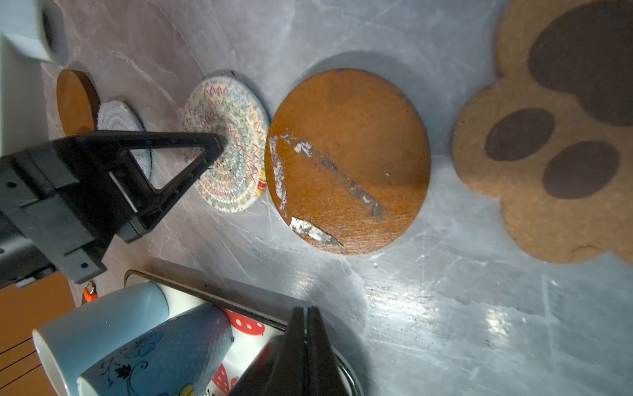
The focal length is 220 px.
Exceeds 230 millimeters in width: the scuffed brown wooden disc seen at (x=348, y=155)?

No.

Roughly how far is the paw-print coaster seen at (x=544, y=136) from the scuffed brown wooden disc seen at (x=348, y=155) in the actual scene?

8.7 centimeters.

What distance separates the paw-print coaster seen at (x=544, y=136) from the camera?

9.6 centimeters.

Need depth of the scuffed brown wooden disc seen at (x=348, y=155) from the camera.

13.4 centimeters.

